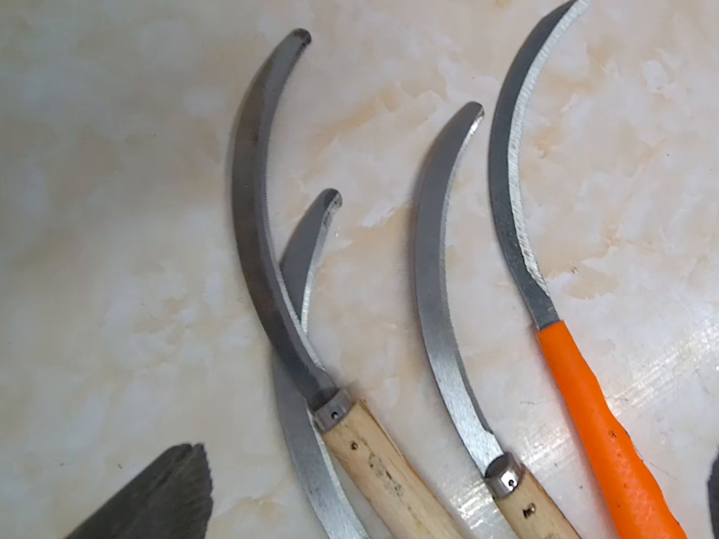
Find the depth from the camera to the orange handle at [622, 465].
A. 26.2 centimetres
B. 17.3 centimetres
A.
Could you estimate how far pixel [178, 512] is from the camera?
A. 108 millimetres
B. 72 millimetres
A.
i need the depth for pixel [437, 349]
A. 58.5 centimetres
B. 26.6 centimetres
B.
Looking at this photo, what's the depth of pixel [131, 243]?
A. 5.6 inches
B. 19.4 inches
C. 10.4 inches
C.
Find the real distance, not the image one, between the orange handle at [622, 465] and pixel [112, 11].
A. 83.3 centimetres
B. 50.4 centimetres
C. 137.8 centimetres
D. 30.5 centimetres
D.
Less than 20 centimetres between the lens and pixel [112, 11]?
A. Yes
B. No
B.
